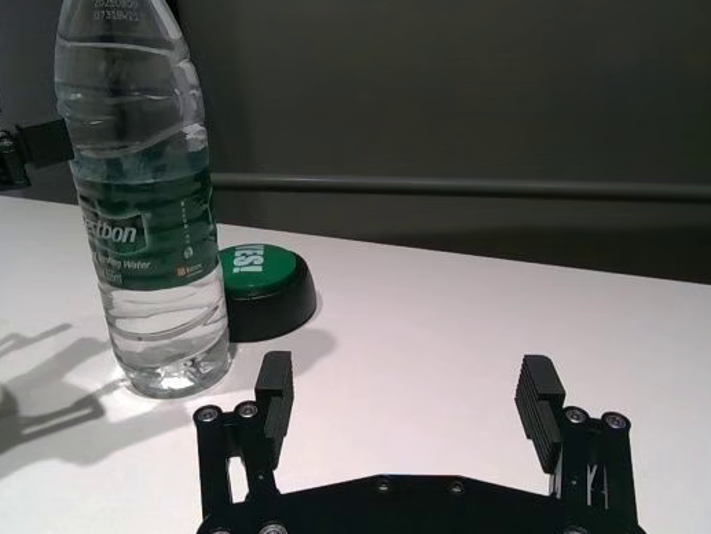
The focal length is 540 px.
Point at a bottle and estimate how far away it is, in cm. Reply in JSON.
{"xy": [145, 200], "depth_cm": 24.3}
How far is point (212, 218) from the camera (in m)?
0.278
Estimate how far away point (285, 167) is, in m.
0.938
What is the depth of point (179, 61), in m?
0.236
